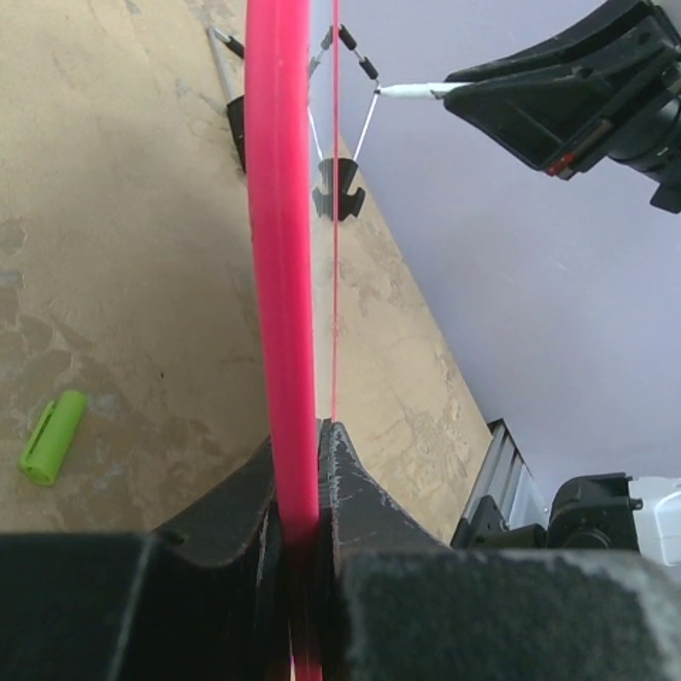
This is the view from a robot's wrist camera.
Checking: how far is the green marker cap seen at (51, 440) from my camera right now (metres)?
Around 0.225 metres
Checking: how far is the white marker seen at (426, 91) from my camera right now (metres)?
Around 0.340 metres
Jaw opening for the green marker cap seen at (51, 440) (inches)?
Around 0.6 inches
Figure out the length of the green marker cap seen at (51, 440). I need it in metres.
Around 0.042 metres
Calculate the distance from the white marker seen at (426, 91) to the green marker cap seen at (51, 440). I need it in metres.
Around 0.284 metres
